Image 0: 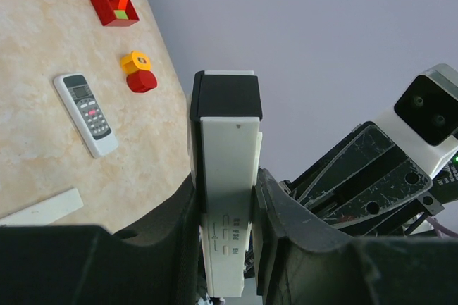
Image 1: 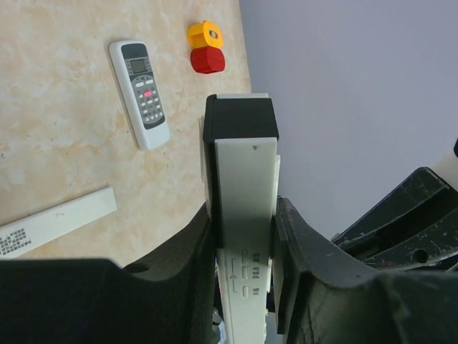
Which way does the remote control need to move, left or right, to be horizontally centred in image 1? right
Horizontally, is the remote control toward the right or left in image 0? left
